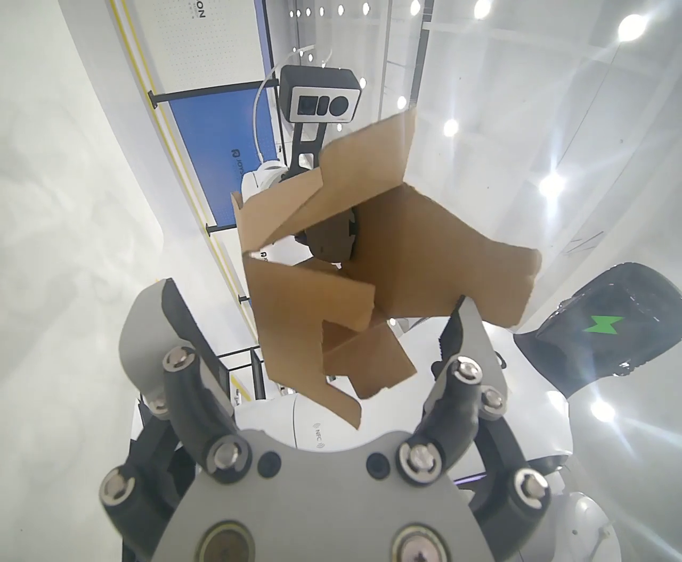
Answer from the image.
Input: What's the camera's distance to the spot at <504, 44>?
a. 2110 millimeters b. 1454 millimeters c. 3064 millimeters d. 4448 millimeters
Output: c
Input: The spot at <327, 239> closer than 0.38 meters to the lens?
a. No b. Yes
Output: b
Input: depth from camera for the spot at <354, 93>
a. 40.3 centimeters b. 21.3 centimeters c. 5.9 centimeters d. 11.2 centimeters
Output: b
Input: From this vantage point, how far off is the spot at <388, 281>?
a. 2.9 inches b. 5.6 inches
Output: b
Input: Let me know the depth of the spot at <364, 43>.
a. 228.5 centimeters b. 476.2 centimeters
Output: b
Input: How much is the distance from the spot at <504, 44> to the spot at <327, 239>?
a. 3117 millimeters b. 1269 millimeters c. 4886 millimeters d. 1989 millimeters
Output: c
